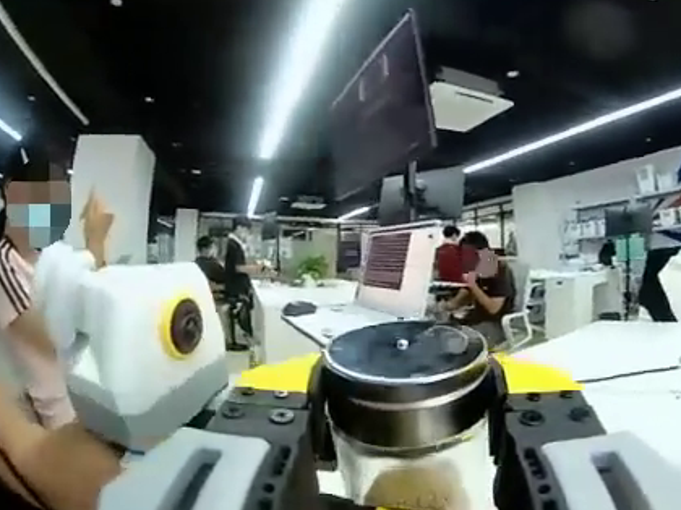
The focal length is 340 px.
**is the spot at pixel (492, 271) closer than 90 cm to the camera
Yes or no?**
No.

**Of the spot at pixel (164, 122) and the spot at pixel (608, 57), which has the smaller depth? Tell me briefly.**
Looks like the spot at pixel (608, 57).

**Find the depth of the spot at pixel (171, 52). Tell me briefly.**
239 cm or so.

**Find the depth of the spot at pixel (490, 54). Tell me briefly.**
Depth: 228 cm.

